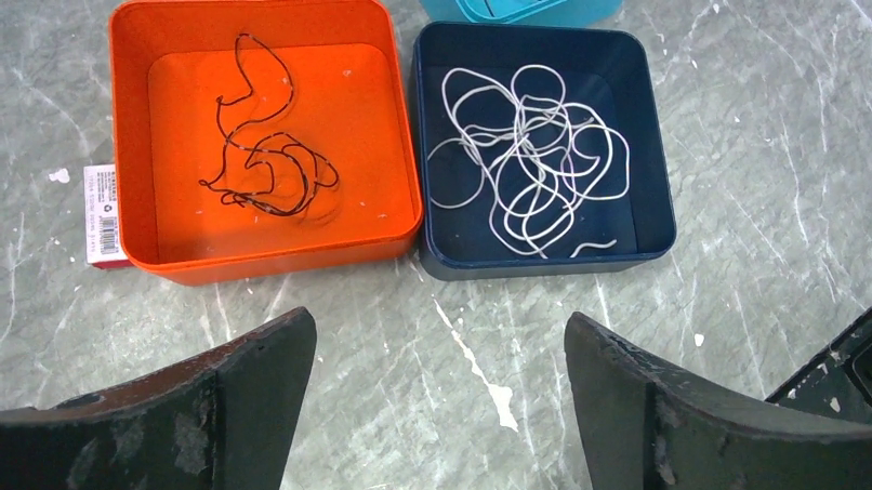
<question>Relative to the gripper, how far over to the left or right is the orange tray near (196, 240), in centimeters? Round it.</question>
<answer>Left 18 centimeters.</answer>
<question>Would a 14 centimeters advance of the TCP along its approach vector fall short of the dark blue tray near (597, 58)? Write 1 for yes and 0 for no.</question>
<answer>1</answer>
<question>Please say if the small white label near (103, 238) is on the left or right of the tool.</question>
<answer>Left.</answer>
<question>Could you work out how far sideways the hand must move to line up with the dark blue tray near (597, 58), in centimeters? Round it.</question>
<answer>Right 12 centimeters.</answer>
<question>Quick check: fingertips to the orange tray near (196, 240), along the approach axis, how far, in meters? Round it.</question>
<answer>0.14 meters.</answer>
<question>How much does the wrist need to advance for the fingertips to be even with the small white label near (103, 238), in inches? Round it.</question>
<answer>5 inches.</answer>
